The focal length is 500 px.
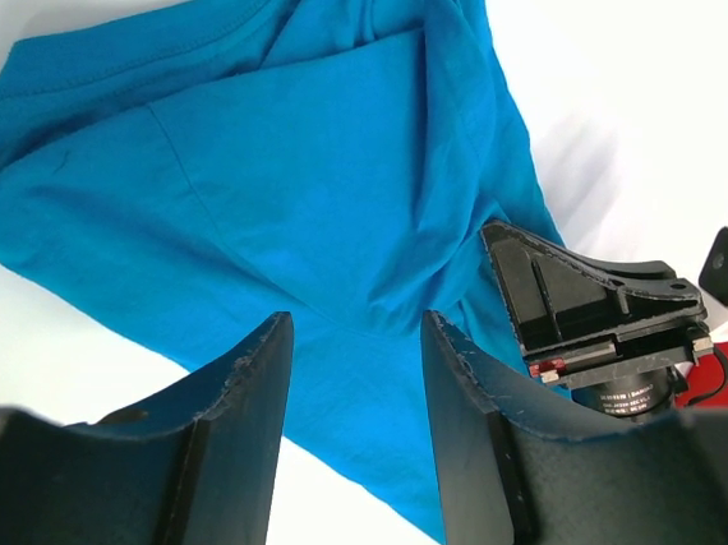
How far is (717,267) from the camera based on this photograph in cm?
31.9

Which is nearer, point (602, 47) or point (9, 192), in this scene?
point (9, 192)

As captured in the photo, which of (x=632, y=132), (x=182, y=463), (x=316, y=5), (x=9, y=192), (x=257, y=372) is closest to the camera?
(x=182, y=463)

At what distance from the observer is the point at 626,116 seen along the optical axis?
0.371 m

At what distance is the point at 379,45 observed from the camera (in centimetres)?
21.7

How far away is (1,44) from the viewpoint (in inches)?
6.15

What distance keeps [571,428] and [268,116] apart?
0.555ft

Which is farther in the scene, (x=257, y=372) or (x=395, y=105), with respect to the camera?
(x=395, y=105)

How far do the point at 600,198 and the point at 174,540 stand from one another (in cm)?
38.7

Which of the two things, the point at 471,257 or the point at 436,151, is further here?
the point at 471,257

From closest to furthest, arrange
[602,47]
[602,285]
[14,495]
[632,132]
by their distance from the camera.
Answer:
[14,495] < [602,285] < [602,47] < [632,132]

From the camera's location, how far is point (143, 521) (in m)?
0.058

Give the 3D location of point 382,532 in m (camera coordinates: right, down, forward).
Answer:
(0.012, 0.174, 0.342)

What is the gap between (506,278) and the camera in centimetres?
28.4

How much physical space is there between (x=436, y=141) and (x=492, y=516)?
18.9 cm

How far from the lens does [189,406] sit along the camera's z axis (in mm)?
82

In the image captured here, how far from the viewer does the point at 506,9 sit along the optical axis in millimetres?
267

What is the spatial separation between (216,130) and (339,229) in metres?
0.073

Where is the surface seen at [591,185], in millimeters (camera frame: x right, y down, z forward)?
(166, -64, 369)

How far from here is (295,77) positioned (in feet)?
0.659

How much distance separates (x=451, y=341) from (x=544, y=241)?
184mm

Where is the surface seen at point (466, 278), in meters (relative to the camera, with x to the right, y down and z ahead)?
(0.061, 0.003, 0.302)
